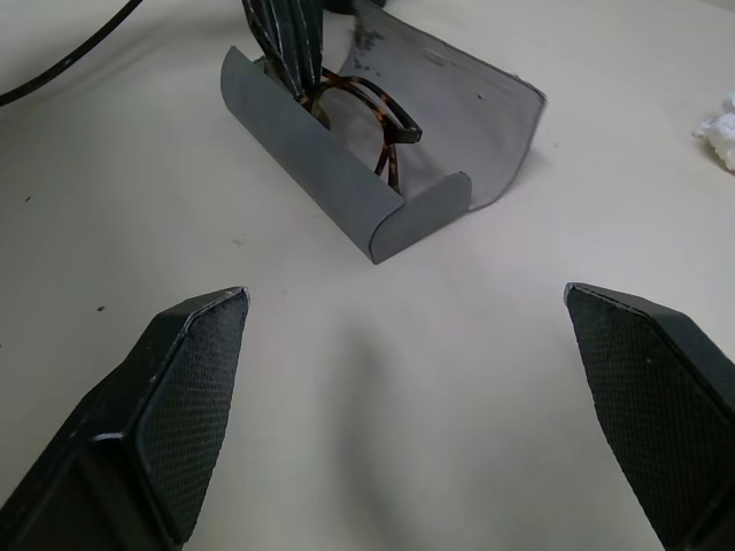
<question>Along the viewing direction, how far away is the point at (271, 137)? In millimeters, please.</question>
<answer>219 millimeters.</answer>
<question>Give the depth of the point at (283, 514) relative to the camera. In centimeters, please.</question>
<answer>12.5 centimeters.</answer>
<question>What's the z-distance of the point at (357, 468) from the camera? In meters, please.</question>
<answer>0.134 meters.</answer>
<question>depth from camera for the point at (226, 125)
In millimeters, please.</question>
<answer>251 millimeters.</answer>
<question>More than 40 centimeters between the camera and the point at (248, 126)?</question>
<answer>No.</answer>
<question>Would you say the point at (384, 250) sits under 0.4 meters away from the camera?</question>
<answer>Yes.</answer>
